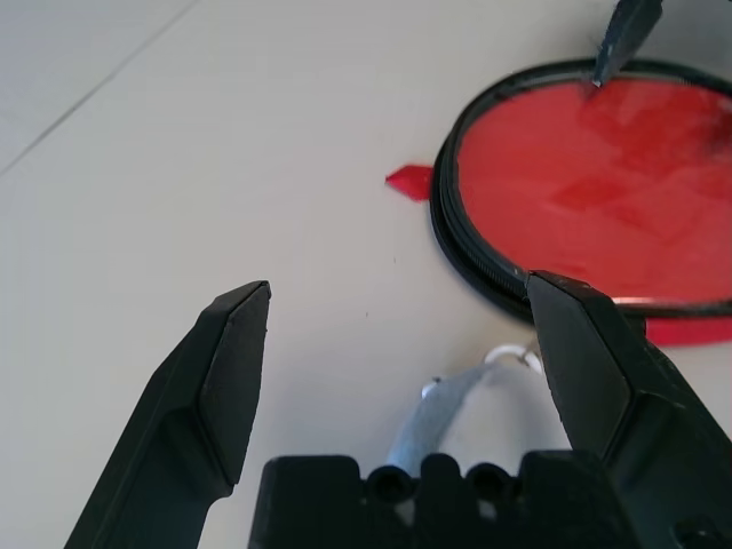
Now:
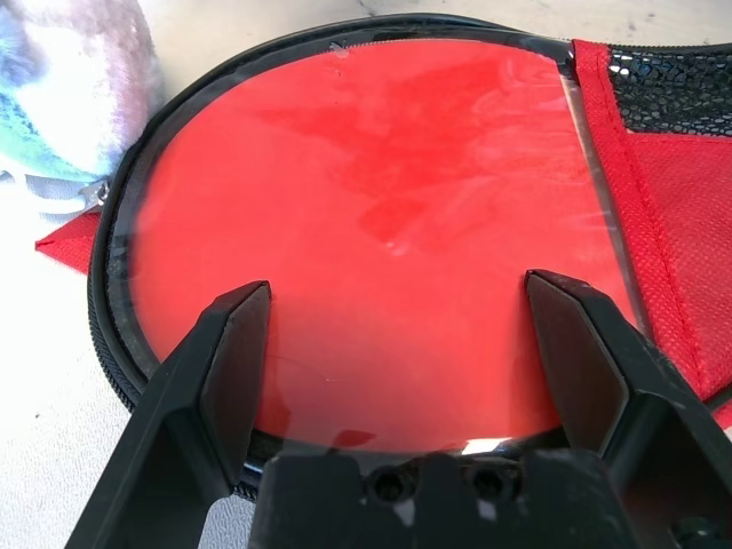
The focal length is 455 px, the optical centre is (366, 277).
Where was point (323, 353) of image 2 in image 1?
[562, 258]
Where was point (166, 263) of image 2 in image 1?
[466, 199]
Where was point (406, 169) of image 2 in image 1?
[619, 163]
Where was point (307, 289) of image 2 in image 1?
[553, 224]
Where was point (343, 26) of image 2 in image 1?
[582, 66]
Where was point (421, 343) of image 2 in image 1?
[623, 260]
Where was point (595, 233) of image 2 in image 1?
out of view
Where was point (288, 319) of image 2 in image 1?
[542, 238]
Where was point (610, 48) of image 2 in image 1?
out of view
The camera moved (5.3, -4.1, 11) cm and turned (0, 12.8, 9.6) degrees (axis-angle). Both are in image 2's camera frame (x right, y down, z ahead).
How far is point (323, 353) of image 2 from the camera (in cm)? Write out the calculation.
Same point in image 1: (562, 258)
Lens distortion: small
Without the rotation = (562, 258) rotated by (0, -12.8, -9.6) degrees = (445, 237)
Shift in x = 445 - 323 = 122 px
Pixels from centre = 445 - 366 = 79 px
Depth = (focal length * move right - pixels from centre * move ahead) / shift = (455 * 5.3 - 79 * 11) / 122 = (2411.5 - 869) / 122 = 1542.5 / 122 = 12.6 cm
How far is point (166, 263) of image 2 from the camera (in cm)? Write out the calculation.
Same point in image 1: (466, 199)
Lens distortion: small
Without the rotation = (466, 199) rotated by (0, -12.8, -9.6) degrees = (349, 194)
Shift in x = 349 - 166 = 183 px
Pixels from centre = 349 - 366 = -17 px
Depth = (focal length * move right - pixels from centre * move ahead) / shift = (455 * 5.3 - (-17) * 11) / 183 = (2411.5 - (-187)) / 183 = 2598.5 / 183 = 14.2 cm
